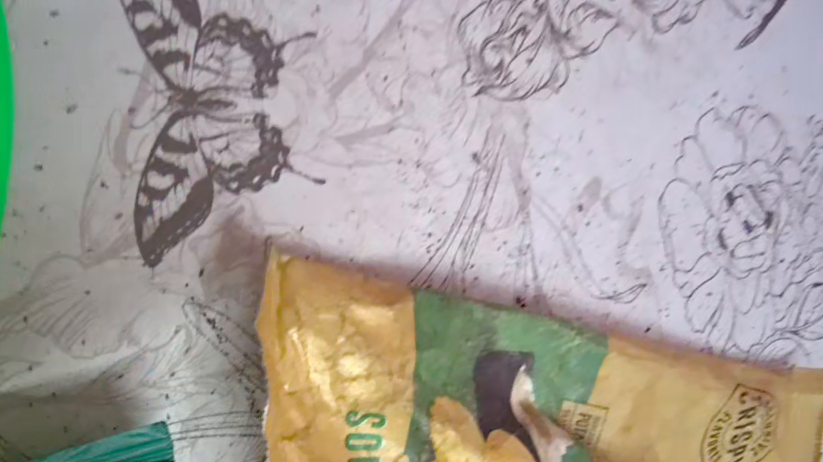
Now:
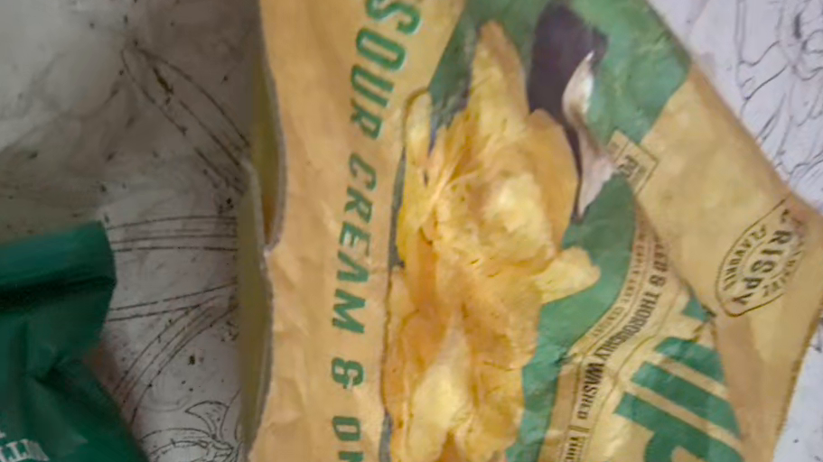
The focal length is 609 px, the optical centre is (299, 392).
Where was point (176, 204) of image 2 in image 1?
[219, 404]
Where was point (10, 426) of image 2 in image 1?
out of view
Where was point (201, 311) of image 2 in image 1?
out of view
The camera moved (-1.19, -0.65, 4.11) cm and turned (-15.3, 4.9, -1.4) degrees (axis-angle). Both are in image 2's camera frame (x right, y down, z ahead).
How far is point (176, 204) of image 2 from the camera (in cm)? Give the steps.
Match in image 1: (219, 404)
Lens distortion: small, but non-square pixels can throw off triangulation
Depth by eye ≈ 13.7 cm
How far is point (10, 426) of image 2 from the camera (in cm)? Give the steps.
Match in image 1: out of view, so can't triangulate
Depth by eye ≈ 11.7 cm
